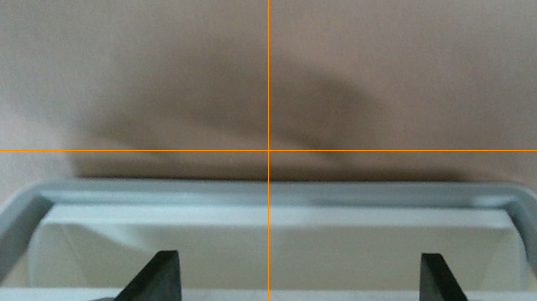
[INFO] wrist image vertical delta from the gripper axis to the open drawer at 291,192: Up 0.7 in
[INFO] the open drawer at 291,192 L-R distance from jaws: Left 0.3 in
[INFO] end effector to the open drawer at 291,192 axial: 2.3 in
